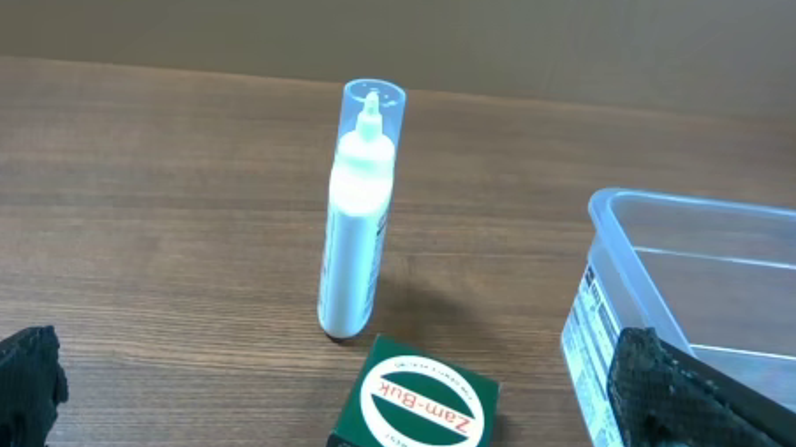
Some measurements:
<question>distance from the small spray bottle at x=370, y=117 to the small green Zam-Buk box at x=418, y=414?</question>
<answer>roughly 13.6 cm</answer>
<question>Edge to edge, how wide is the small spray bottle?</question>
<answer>roughly 3.0 cm</answer>
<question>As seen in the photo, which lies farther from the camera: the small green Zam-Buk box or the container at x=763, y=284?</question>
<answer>the container</answer>
